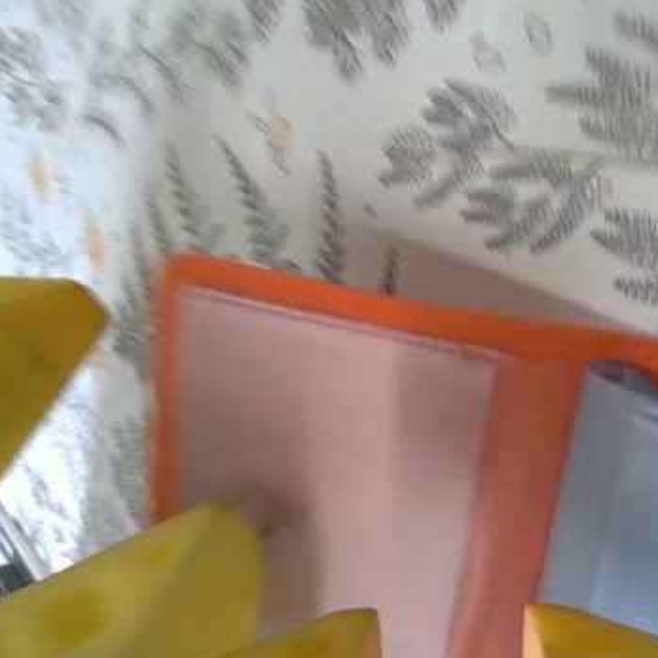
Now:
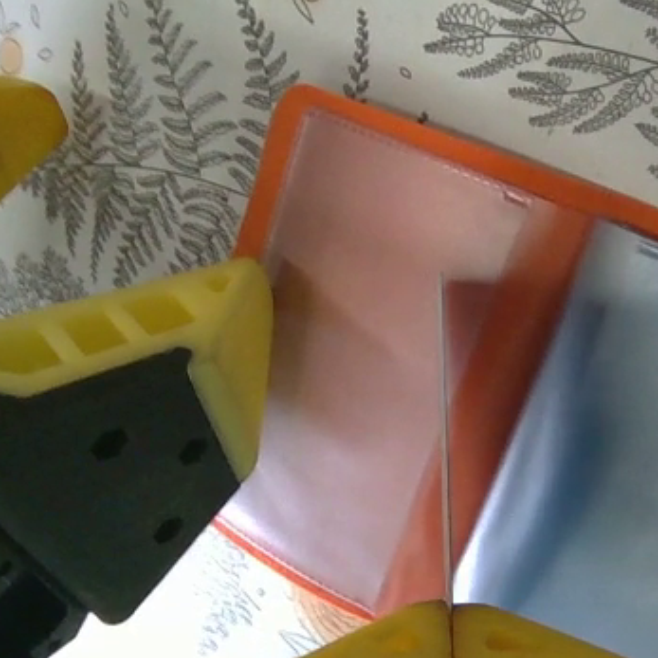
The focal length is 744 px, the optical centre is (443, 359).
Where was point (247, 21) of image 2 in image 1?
[241, 181]
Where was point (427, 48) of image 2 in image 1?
[382, 180]
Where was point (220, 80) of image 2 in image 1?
[231, 240]
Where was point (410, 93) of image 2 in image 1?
[378, 232]
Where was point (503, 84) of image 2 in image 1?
[454, 207]
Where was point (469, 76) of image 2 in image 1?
[423, 204]
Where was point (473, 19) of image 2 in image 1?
[414, 142]
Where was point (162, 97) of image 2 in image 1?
hidden
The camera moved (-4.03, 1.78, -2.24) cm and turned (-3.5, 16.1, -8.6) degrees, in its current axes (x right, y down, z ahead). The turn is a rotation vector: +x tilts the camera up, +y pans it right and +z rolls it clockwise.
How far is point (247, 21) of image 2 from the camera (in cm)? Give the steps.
In image 1: (241, 181)
Lens distortion: small
Corrected for the turn = (241, 181) rotated by (3.5, -16.1, 8.6) degrees = (24, 57)
Shift in x = 24 - 247 = -223 px
Pixels from centre = 24 - 443 = -419 px
Depth = (focal length · move right - pixels from centre · move ahead) / shift = (744 · (-4.03) - (-419) · (-2.24)) / (-223) = (-2998.32 - 938.56) / (-223) = -3936.88 / (-223) = 17.7 cm
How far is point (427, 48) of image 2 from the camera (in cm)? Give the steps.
In image 1: (382, 180)
Lens distortion: small
Corrected for the turn = (382, 180) rotated by (3.5, -16.1, 8.6) degrees = (193, 94)
Shift in x = 193 - 427 = -234 px
Pixels from centre = 193 - 443 = -250 px
Depth = (focal length · move right - pixels from centre · move ahead) / shift = (744 · (-4.03) - (-250) · (-2.24)) / (-234) = (-2998.32 - 560) / (-234) = -3558.32 / (-234) = 15.2 cm
